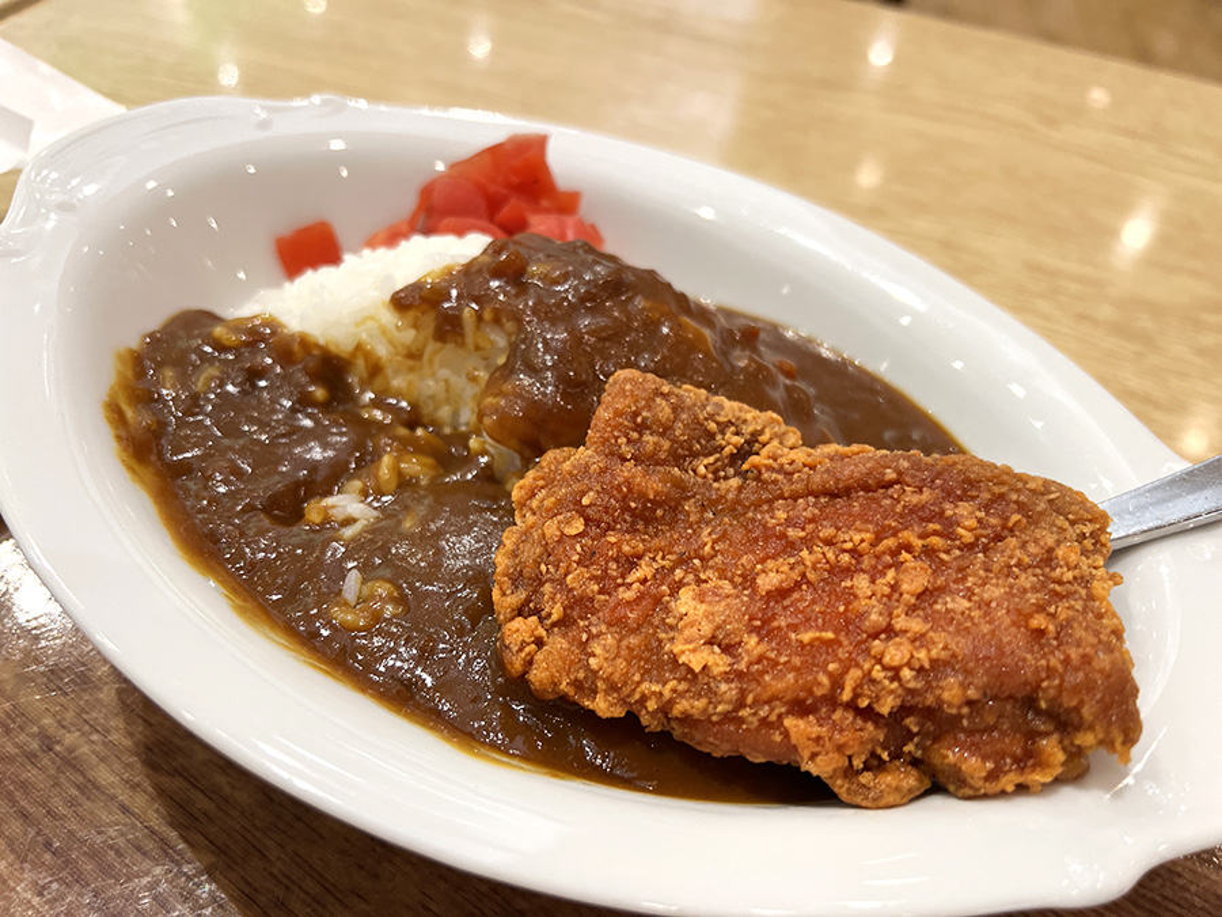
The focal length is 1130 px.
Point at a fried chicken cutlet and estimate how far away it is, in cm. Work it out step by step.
Pixel: (819, 599)
Edges: (509, 529), (1128, 675)
Span in the image = sqrt((1128 - 509)**2 + (675 - 529)**2) = 636 px
Actual span ~ 12.0 cm
Depth = focal length * actual span / span in the image = 1130 * 12.0 / 636 = 21.3 cm
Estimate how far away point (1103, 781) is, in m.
0.204
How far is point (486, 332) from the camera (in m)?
0.282
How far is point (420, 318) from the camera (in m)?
0.288
